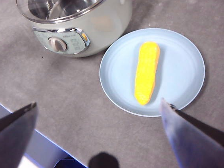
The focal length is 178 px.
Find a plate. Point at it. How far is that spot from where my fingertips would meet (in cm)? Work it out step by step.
Where the fingertips would meet: pixel (100, 106), depth ≈ 13.4 cm
Plate: pixel (185, 53), depth ≈ 36.7 cm
Forward = object depth - fingertip depth = 36.7 - 13.4 = 23.3 cm
Right of the fingertips ≈ 17.2 cm
Down from the fingertips ≈ -6.4 cm
Distance = √(forward² + right² + down²) = √(23.3² + 17.2² + (-6.4)²) = 29.7 cm
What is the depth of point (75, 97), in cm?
39.1
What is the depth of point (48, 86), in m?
0.425
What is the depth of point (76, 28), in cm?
33.8
